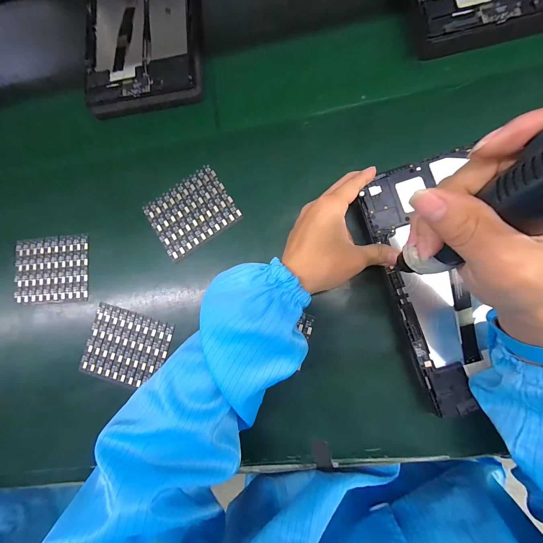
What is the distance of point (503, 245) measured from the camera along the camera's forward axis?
0.374ft

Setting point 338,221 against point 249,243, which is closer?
point 338,221

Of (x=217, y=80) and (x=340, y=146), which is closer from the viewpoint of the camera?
(x=340, y=146)

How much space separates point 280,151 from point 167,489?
343mm

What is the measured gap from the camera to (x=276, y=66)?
327 mm

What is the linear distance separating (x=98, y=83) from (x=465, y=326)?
1.683ft

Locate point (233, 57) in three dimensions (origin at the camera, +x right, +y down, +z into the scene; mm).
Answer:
(-51, -283, 334)

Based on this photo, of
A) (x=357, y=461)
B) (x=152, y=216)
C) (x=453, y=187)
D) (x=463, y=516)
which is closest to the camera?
(x=453, y=187)

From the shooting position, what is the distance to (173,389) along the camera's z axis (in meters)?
0.21

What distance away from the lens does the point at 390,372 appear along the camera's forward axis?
26.6cm

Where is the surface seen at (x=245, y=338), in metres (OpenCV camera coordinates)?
(-0.020, 0.052, 0.198)

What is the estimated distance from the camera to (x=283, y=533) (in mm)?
193

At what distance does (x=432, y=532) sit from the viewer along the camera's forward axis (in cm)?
19.4

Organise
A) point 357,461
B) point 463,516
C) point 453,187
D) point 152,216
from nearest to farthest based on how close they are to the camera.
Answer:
point 453,187 < point 463,516 < point 357,461 < point 152,216

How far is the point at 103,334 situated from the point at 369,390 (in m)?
0.31

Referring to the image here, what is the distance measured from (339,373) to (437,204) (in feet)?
0.69

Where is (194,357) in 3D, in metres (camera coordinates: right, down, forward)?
(-0.065, 0.072, 0.212)

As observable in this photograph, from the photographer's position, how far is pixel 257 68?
0.33m

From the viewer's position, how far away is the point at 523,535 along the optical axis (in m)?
0.23

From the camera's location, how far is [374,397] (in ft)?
0.87

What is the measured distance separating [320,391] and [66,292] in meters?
0.32

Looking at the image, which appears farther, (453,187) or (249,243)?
(249,243)

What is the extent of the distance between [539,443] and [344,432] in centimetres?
15.3
